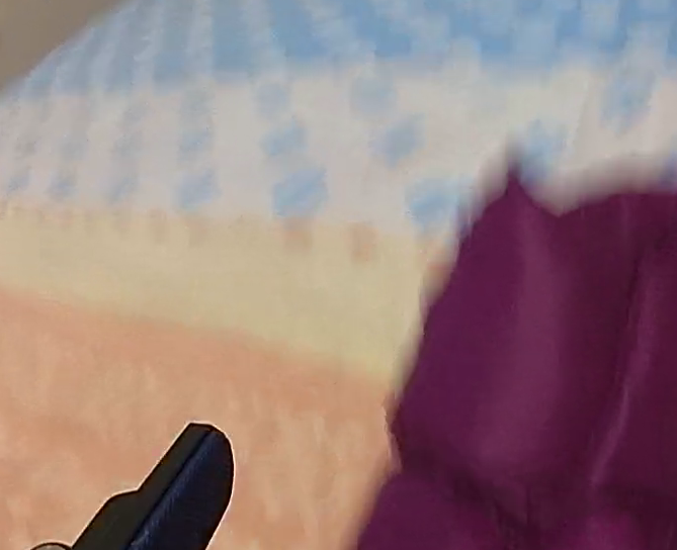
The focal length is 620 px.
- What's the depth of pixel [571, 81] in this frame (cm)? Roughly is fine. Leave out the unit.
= 32
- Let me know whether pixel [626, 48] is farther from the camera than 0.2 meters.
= yes
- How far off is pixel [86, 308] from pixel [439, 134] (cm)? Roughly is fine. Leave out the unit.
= 21
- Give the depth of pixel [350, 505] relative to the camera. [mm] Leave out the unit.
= 192
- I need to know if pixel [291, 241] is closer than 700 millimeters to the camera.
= yes
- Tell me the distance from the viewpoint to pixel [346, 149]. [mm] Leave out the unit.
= 334
